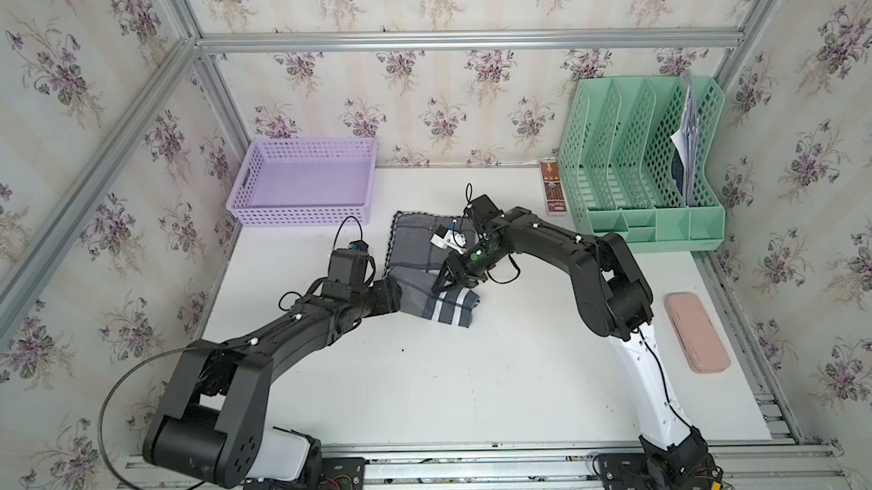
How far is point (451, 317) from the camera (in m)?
0.911
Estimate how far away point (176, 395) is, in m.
0.445
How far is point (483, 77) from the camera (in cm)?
107.9
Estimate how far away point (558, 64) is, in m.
1.055
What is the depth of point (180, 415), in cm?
43.6
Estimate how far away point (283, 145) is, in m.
1.205
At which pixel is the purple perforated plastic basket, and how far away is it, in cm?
(277, 177), 122.3 cm
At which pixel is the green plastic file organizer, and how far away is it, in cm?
(640, 157), 109.7 cm
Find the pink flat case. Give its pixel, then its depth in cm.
(706, 353), 87.4 cm
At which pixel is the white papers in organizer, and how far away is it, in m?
(685, 139), 0.931 m
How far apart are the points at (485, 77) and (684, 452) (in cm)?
84.6
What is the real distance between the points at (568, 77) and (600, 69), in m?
0.075
